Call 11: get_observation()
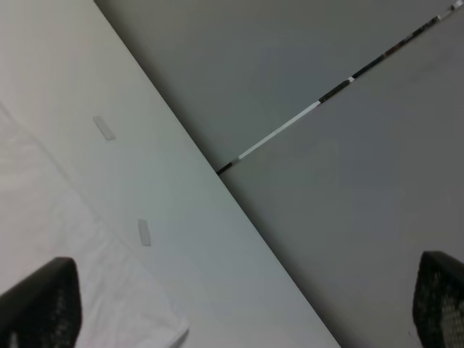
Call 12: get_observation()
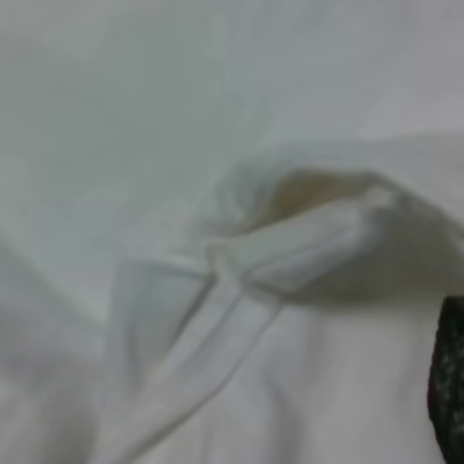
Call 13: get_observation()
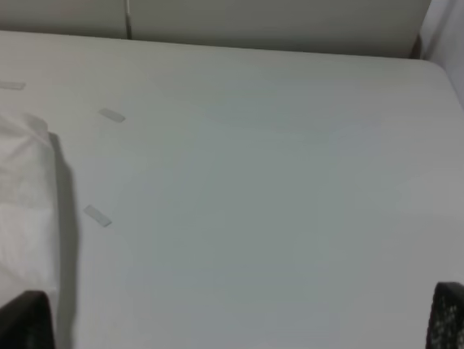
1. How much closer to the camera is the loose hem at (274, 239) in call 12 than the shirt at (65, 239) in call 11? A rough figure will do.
228 mm
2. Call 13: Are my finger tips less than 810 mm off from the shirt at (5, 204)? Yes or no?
yes
